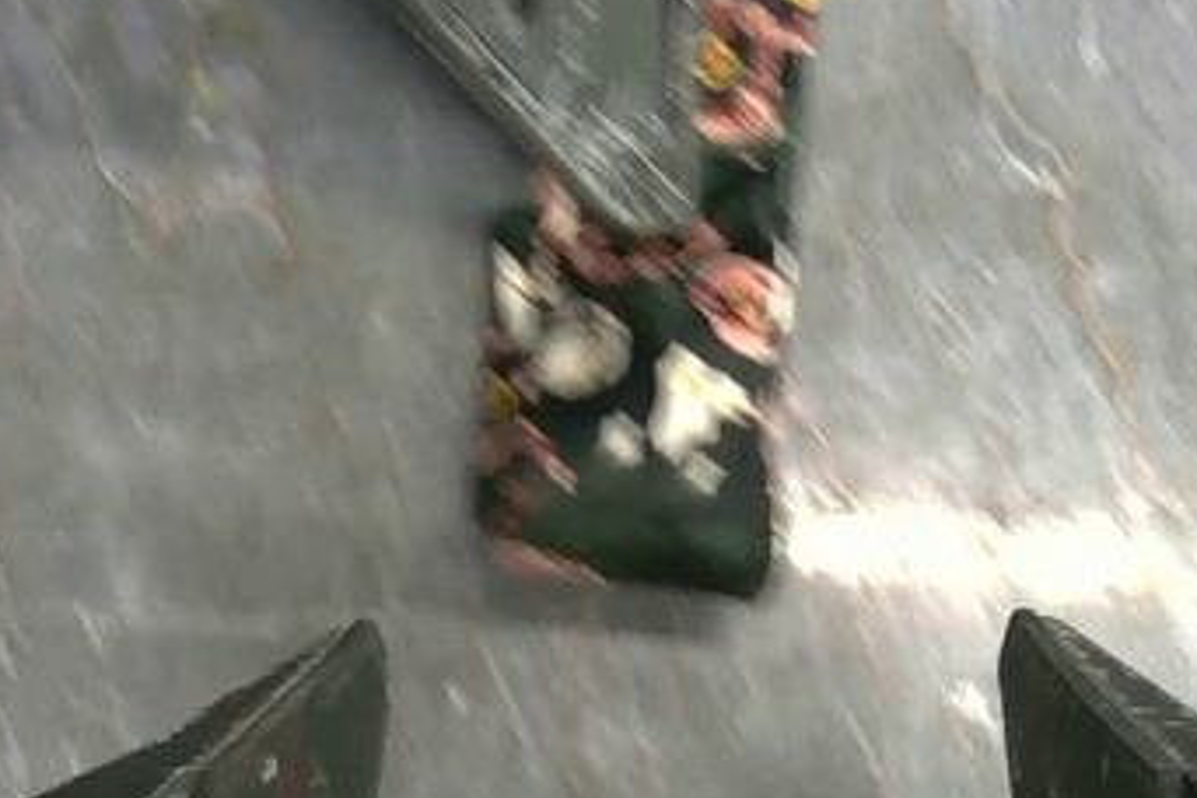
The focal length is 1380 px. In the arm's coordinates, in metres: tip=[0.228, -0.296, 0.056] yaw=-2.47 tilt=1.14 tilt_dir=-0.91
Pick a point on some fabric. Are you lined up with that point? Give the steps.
Fabric: at (631, 341)
Spot straight below the gripper: (685, 701)
Error right in the image ≈ -0.008 m
Error up in the image ≈ 0.045 m
Image right, in the arm's axes = (cos(yaw), sin(yaw)) = (cos(-2.47), sin(-2.47)) = (-0.783, -0.622)
Image up, in the arm's axes = (-sin(yaw), cos(yaw)) = (0.622, -0.783)
Move = error right · image right + error up · image up = -0.008 · (-0.783, -0.622) + 0.045 · (0.622, -0.783) = (0.034, -0.030) m
Target = tip + move = (0.228, -0.296) + (0.034, -0.030) = (0.262, -0.326) m
Length of the move = √(0.034² + (-0.030)²) = 0.045 m
Lined up (within 0.02 m)? 0.045 ≥ 0.02, so no
